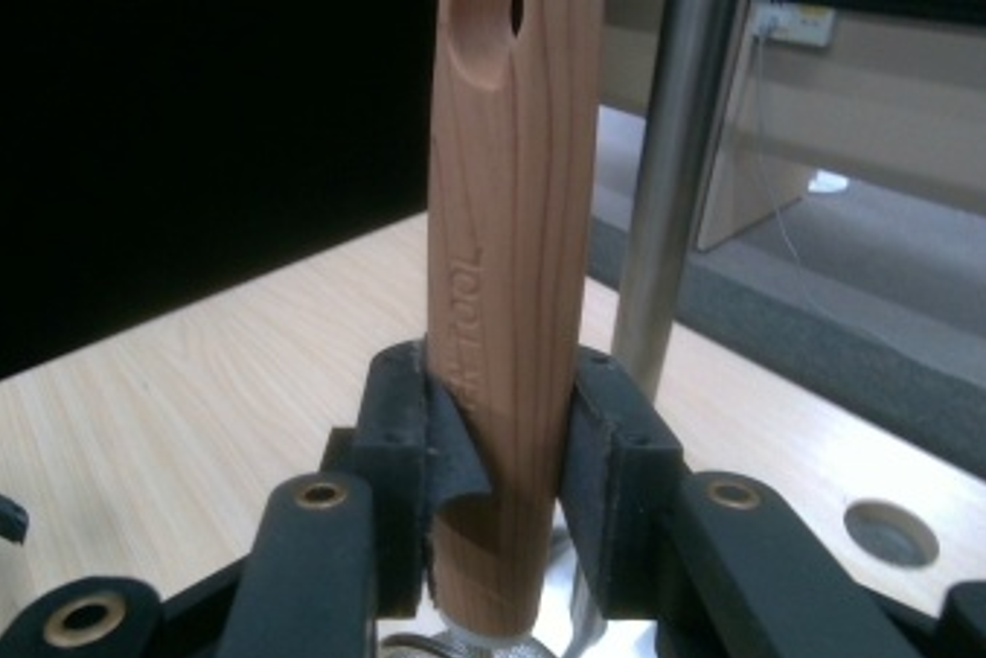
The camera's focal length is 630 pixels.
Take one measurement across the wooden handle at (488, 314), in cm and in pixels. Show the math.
Real span ≈ 2.0 cm
Edges: (428, 311), (576, 320)
Span in the image = √((576 − 428)² + (320 − 311)²) = 148 px
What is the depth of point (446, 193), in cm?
8.1
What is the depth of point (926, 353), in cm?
167.0
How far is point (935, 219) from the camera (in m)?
2.19
